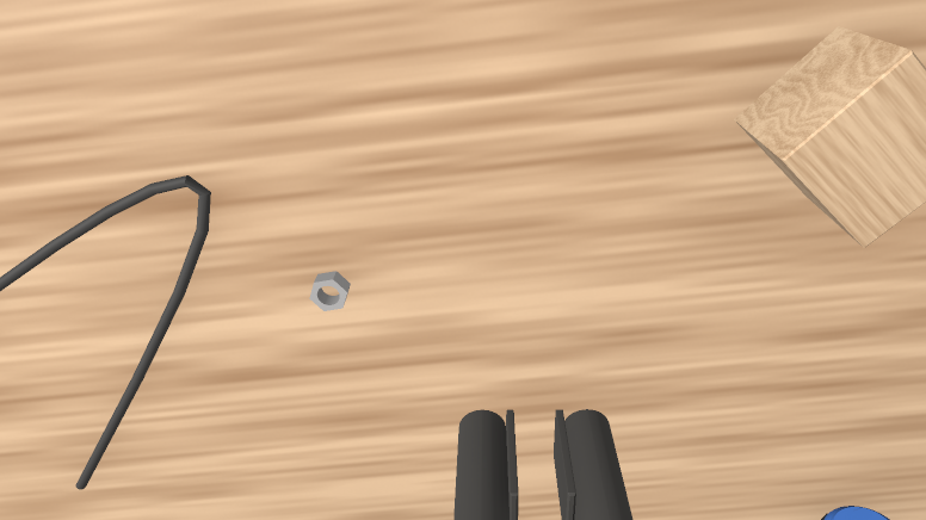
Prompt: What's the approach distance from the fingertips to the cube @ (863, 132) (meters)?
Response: Something like 0.016 m.

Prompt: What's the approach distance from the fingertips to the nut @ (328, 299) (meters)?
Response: Something like 0.046 m.

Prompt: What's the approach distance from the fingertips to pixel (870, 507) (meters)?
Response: Something like 0.050 m.

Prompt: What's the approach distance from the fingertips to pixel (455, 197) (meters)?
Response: Something like 0.048 m.

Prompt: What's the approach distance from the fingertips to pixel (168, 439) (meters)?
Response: Something like 0.050 m.

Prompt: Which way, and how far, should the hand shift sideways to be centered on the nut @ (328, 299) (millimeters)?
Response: Roughly 56 mm to the left.

